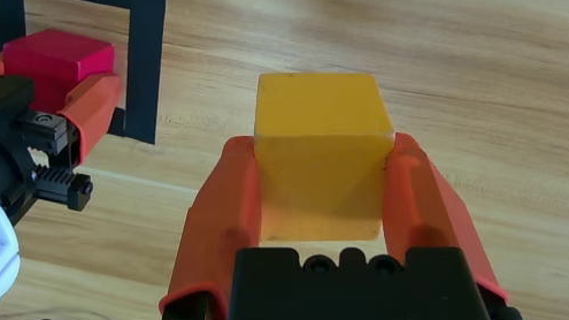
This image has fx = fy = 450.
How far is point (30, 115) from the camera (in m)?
0.186
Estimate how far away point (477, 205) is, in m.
0.290
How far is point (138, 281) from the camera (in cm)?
33.6
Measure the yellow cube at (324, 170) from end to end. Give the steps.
Real span: about 5.5 cm
Endpoints: (324, 74), (324, 238)
Apparent span = 238 - 74 = 164 px
